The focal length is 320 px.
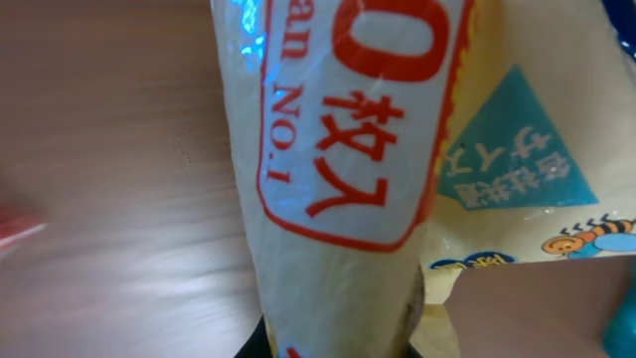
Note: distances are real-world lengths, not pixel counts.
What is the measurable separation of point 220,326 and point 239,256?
0.06 metres

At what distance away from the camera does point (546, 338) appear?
355mm

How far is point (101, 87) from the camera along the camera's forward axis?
18.9cm

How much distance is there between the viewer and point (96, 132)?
0.639 ft

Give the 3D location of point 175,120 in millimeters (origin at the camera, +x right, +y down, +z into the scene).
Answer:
(-89, -36, 204)

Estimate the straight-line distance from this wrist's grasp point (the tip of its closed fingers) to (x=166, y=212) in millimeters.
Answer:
159

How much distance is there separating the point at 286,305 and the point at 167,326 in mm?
223

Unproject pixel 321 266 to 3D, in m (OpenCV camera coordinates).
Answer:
(0.001, 0.016, 0.059)

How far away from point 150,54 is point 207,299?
174 mm

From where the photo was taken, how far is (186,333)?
0.24 metres

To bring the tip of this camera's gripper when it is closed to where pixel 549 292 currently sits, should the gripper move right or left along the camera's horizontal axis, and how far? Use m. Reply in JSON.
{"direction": "right", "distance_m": 0.247}

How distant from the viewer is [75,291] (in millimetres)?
215

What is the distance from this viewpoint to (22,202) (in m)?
0.19

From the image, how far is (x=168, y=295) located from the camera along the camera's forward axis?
23.2cm

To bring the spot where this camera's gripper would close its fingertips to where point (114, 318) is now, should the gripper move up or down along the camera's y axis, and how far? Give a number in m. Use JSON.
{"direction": "down", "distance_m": 0.065}

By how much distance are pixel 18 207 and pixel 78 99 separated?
0.08 m

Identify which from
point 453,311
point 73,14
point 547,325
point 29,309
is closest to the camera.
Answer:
point 73,14

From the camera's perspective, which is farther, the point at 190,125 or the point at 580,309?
the point at 580,309

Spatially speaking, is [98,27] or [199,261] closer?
[98,27]

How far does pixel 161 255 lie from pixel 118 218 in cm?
3.7

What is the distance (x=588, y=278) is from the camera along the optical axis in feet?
1.14

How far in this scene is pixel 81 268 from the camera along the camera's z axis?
0.21m

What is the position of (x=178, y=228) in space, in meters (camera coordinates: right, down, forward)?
(-0.094, 0.035, 0.222)

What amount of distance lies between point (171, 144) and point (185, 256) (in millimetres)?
80

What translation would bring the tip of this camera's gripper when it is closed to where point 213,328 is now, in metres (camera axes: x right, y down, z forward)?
(-0.079, 0.082, 0.153)

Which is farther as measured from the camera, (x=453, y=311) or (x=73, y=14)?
(x=453, y=311)

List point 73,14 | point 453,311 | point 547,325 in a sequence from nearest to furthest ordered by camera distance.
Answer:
point 73,14
point 453,311
point 547,325
